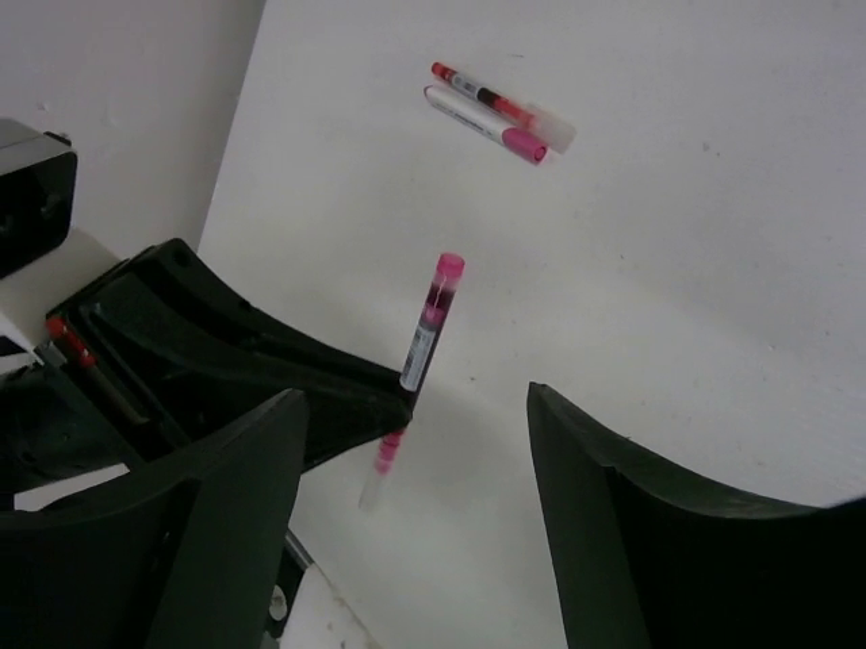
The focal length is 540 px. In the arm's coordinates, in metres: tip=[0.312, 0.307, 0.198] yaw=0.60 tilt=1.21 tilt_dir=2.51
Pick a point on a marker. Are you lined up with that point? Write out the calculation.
Marker: pixel (518, 141)
Going straight down, the gripper lands at: (654, 413)
Error right in the picture ~ -0.061 m
Error up in the picture ~ 0.170 m
Picture right, in the arm's axes = (cos(yaw), sin(yaw)) = (cos(0.60), sin(0.60)) = (0.825, 0.565)
Picture up, in the arm's axes = (-sin(yaw), cos(yaw)) = (-0.565, 0.825)
Move = error right * picture right + error up * picture up = -0.061 * (0.825, 0.565) + 0.170 * (-0.565, 0.825) = (-0.146, 0.106) m
Target = tip + move = (0.312, 0.307) + (-0.146, 0.106) = (0.166, 0.413) m
Length of the move = sqrt((-0.146)**2 + 0.106**2) = 0.180 m
Lined up (within 0.02 m)? 0.180 >= 0.02, so no
